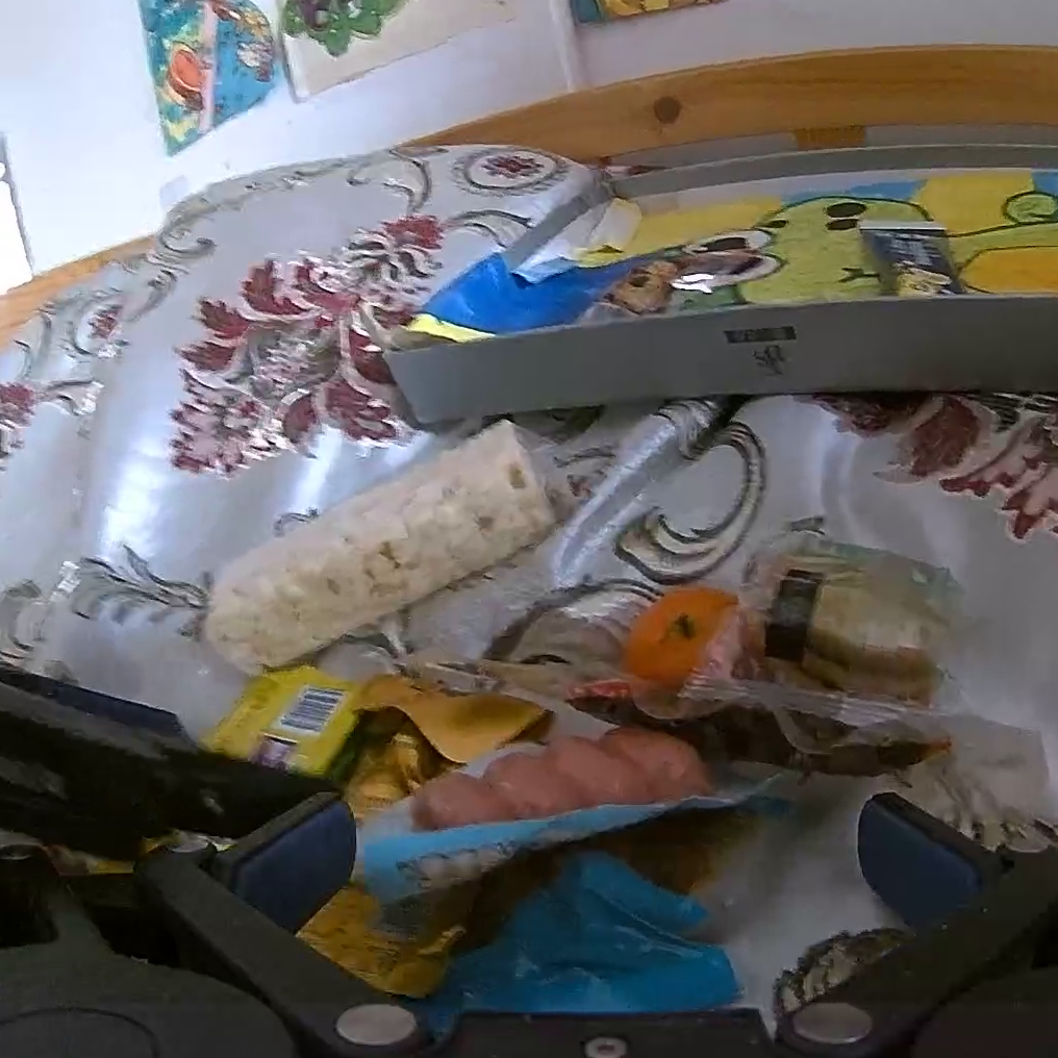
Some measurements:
Would the blue wrapper near column 598, row 945 need a longer hook than the wooden rail near column 859, row 91 to pull it in to the camera? No.
Looking from the camera, where would a wedge on the pink sausage-like snack near column 563, row 777 stop it from drifting sideways into the wooden rail near column 859, row 91, right or left? Right.
Is the pink sausage-like snack near column 563, row 777's pixel column index in the image higher than the wooden rail near column 859, row 91's? No.
Which vertical line of a 3x3 composition grid lies closer to the grey tray near column 848, row 370: right or left? Right.
